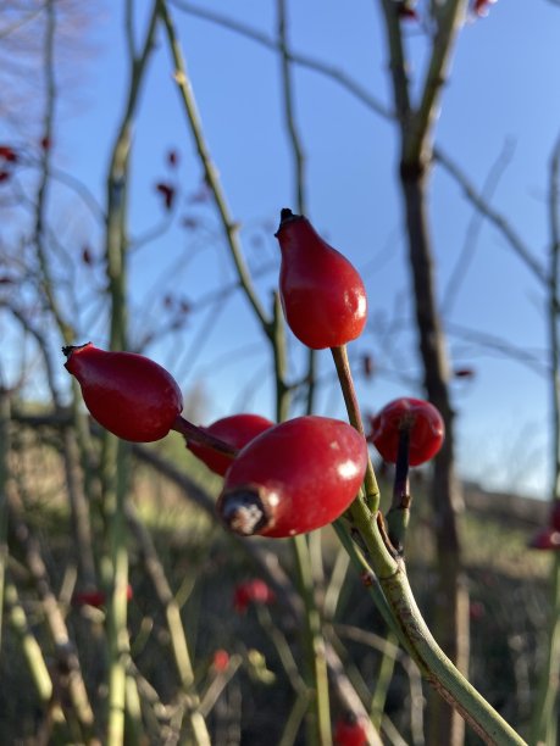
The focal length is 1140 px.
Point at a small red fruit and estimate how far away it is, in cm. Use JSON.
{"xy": [293, 478], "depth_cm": 12.8}
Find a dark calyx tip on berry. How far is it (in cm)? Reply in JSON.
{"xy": [243, 511], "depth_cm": 12.3}
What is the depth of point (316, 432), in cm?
13.3
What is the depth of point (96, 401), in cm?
15.3
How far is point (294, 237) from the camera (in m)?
0.152
